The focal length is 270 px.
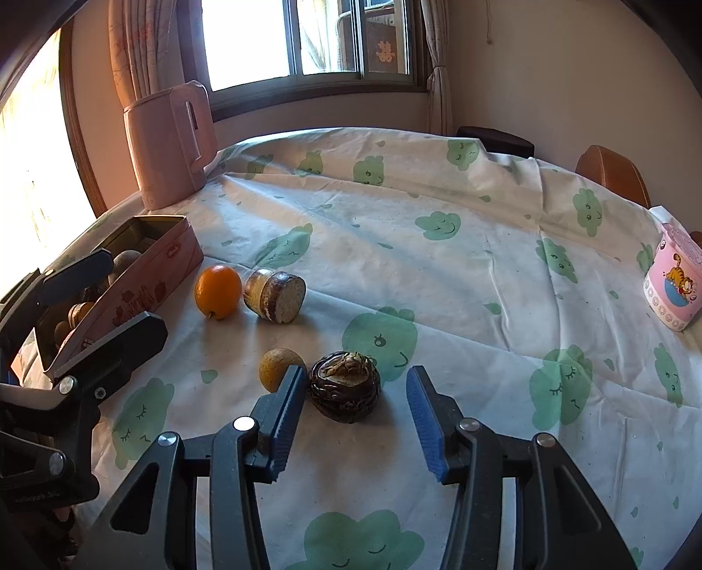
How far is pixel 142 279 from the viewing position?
0.173m

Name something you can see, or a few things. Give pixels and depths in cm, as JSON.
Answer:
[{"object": "wrinkled cloth", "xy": [438, 272], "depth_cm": 19.6}, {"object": "glossy metal tin", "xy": [145, 272], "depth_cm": 17.5}, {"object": "smooth plastic kettle", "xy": [166, 140], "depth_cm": 30.4}]

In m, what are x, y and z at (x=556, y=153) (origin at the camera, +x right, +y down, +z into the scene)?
(1.625, -1.190, 1.445)

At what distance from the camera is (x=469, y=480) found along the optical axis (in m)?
0.047

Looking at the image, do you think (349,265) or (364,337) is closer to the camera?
(364,337)

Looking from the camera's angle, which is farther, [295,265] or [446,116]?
[446,116]

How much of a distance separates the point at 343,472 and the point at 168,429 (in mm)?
106

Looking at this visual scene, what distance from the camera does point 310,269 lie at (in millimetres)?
210

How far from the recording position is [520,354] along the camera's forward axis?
0.457ft

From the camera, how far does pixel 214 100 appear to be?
0.831 m

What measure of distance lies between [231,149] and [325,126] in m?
1.138

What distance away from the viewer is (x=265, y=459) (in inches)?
2.59

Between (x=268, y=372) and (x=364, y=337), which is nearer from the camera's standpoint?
(x=268, y=372)

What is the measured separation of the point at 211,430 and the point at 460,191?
32.1 centimetres

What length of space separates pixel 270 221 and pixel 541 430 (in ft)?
0.973

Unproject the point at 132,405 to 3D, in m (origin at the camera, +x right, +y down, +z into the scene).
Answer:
(-0.150, 0.070, 0.126)

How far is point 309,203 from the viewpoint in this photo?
11.47 inches

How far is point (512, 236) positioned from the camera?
0.755 ft
